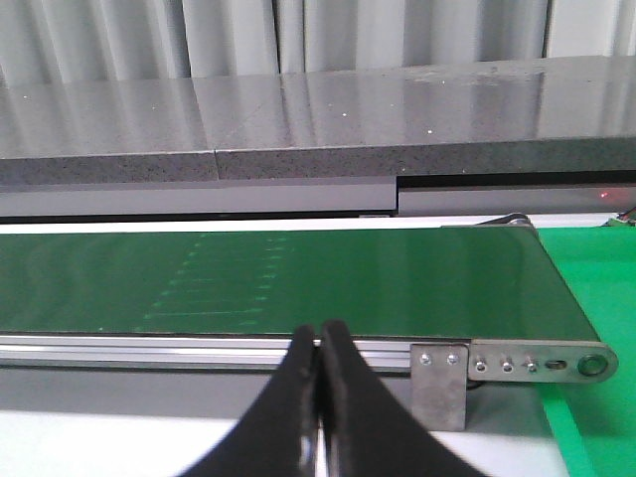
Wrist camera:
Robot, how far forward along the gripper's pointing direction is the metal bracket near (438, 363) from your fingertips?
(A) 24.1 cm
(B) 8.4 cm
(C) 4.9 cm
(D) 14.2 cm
(D)
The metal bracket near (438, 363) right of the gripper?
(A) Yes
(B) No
(A)
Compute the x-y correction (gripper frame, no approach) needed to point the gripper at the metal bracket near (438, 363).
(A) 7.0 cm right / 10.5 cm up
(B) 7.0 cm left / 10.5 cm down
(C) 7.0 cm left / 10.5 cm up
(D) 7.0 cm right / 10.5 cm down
(D)
